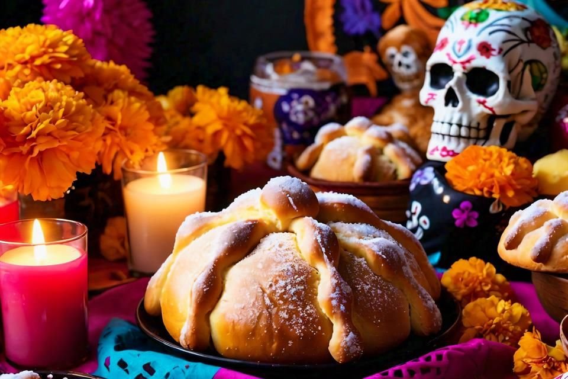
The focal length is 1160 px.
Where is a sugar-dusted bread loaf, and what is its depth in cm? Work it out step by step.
Location: (293, 278)
Endpoints: (151, 278), (438, 280)
Apparent size = √((438 − 151)² + (280 − 278)²) = 287 px
Real size ≈ 19.8 cm
Depth = focal length × real size ÷ apparent size = 1160 × 19.8 ÷ 287 = 80.0 cm
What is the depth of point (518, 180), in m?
0.96
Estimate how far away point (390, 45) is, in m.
1.23
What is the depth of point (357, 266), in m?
0.81
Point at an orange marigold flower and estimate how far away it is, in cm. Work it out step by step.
Location: (493, 174)
Endpoints: (447, 163), (536, 185)
Apparent size = √((536 − 447)² + (185 − 163)²) = 92 px
Real size ≈ 7.8 cm
Depth = focal length × real size ÷ apparent size = 1160 × 7.8 ÷ 92 = 98.3 cm
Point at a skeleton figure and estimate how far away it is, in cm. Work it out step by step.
Location: (408, 80)
Endpoints: (402, 25), (422, 154)
Apparent size = √((422 − 402)² + (154 − 25)²) = 131 px
Real size ≈ 13.9 cm
Depth = focal length × real size ÷ apparent size = 1160 × 13.9 ÷ 131 = 123.1 cm
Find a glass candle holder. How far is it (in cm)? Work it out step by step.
Location: (161, 204)
Endpoints: (134, 273), (182, 150)
Apparent size = √((182 − 134)² + (273 − 150)²) = 132 px
Real size ≈ 11.5 cm
Depth = focal length × real size ÷ apparent size = 1160 × 11.5 ÷ 132 = 101.1 cm
